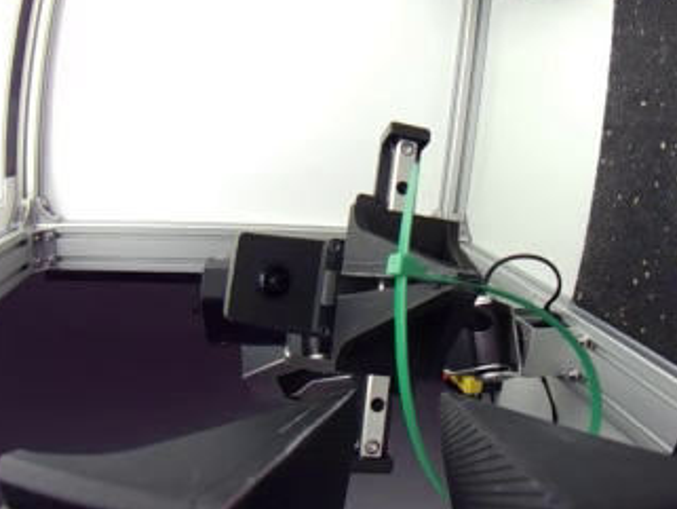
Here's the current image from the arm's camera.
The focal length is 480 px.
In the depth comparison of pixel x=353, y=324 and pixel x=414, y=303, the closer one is pixel x=414, y=303.
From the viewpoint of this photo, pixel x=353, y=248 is 19.6 cm away.
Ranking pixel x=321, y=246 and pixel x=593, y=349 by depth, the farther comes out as pixel x=593, y=349.
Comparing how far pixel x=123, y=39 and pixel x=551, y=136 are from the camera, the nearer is pixel x=551, y=136.
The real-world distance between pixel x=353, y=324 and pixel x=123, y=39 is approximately 74.9 cm.
